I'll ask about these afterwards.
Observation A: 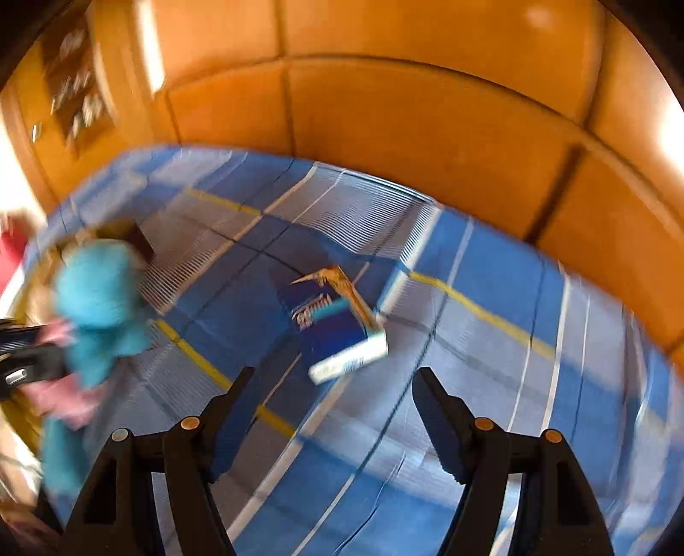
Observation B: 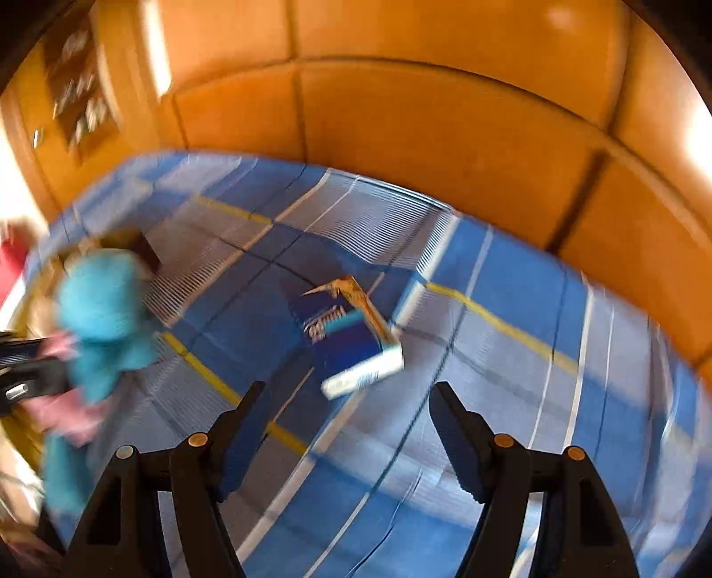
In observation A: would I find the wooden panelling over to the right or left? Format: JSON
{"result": "left"}

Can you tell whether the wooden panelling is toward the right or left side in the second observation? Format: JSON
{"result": "left"}

